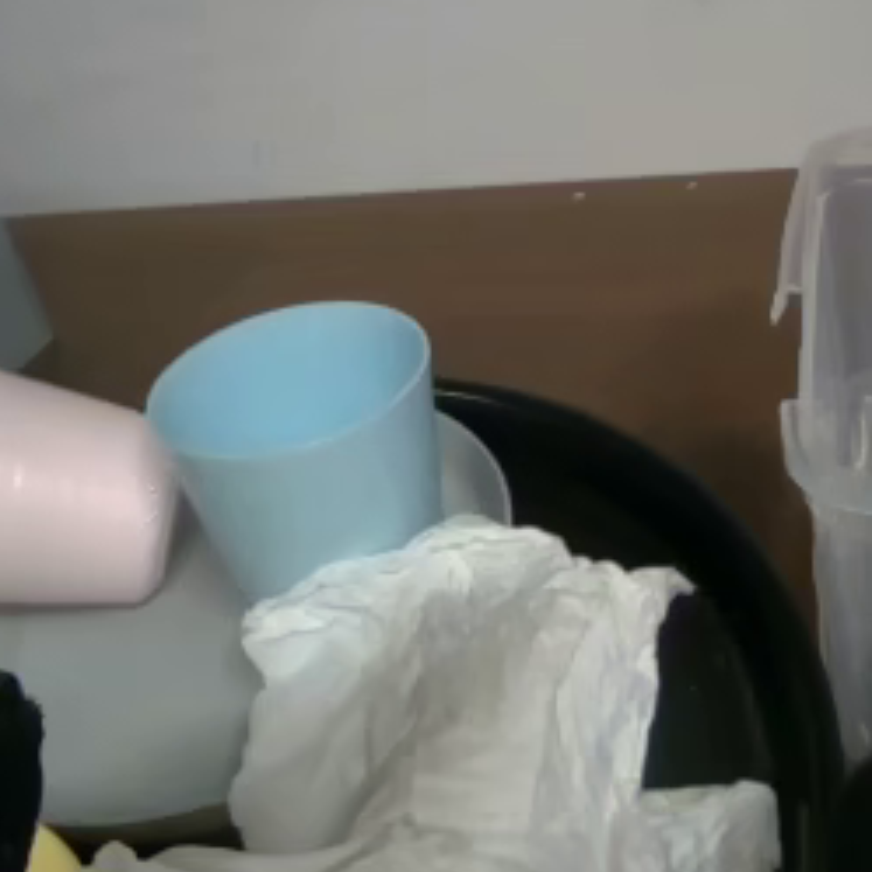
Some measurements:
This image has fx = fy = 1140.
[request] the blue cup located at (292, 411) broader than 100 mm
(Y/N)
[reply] N
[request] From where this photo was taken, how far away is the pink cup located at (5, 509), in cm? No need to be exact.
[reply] 31 cm
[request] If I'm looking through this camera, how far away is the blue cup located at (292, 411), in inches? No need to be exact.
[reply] 14 in
